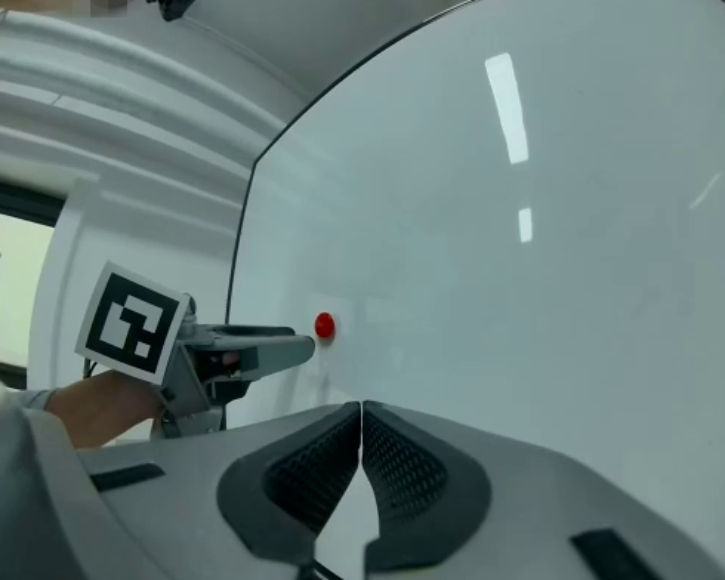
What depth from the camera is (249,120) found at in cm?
72.0

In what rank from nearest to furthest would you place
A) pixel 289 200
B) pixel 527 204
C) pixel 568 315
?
pixel 568 315 < pixel 527 204 < pixel 289 200

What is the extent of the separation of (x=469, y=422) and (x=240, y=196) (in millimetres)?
1434

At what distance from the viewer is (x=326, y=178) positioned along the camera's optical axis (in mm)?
317

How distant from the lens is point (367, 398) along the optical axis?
0.200 m

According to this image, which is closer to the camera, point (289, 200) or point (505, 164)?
point (505, 164)

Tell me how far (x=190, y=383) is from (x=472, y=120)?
331 mm

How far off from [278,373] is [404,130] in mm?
363

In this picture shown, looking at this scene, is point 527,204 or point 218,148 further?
point 218,148

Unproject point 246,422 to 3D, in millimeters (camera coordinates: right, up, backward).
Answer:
(-216, -247, -354)

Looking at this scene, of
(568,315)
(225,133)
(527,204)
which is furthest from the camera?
(225,133)

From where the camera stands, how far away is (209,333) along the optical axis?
0.154 meters

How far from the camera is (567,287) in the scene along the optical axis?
0.116m

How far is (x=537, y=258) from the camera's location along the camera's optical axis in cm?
13.1

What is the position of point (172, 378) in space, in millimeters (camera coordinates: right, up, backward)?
(-127, -59, -118)

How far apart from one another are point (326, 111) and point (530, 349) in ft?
1.682

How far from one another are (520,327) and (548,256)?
2.08 inches

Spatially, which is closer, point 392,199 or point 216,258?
point 392,199

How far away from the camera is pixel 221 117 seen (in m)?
0.676

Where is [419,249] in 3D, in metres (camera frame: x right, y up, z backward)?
(0.051, 0.036, -0.194)

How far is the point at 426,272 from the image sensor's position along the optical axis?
186 mm

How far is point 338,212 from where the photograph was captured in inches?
11.04

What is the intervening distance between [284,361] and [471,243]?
0.189 metres
